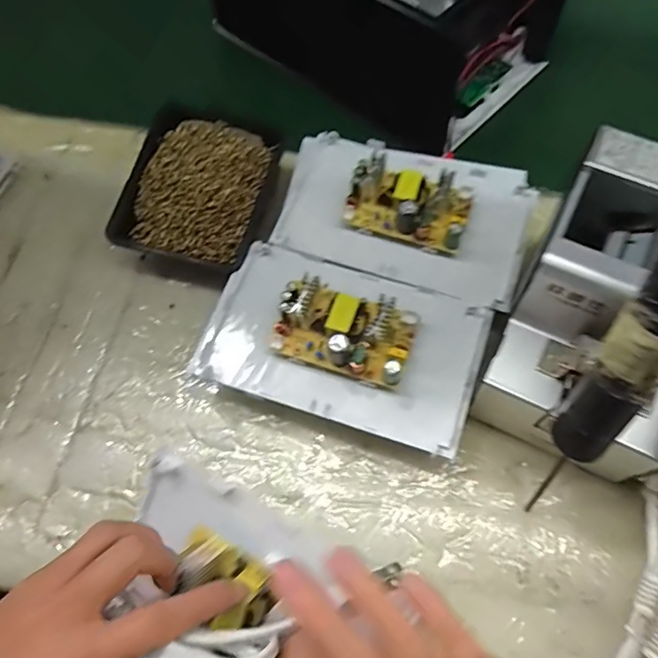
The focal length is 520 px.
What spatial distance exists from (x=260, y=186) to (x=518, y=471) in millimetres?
312

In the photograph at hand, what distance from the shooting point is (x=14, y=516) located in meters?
0.39

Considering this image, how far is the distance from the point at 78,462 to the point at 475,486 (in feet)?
0.99

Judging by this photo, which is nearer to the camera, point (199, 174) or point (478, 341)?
point (478, 341)

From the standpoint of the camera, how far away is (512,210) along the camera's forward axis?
0.42 metres

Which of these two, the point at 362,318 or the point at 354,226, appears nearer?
the point at 362,318

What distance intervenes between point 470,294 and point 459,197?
83 millimetres

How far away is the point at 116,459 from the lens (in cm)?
40.2

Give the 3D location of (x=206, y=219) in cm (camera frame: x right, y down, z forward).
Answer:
(-9.9, -8.9, 43.2)

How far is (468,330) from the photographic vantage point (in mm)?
380

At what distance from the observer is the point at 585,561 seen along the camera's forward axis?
13.48 inches

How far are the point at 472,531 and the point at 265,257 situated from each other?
262 millimetres

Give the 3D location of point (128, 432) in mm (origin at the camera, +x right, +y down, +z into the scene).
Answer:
(-154, 80, 408)

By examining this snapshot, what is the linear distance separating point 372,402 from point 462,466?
8.7 cm

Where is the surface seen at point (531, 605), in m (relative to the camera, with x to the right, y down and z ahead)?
(0.139, 0.189, 0.339)

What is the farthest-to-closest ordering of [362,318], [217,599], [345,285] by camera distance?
[345,285], [362,318], [217,599]

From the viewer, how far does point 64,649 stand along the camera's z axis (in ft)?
0.77

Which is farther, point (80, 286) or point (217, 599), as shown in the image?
point (80, 286)

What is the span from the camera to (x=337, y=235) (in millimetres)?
420

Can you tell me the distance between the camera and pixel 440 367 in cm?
37.0

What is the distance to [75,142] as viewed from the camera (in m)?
0.56

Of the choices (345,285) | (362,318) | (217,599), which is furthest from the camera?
(345,285)

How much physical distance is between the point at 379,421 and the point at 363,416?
0.041 feet
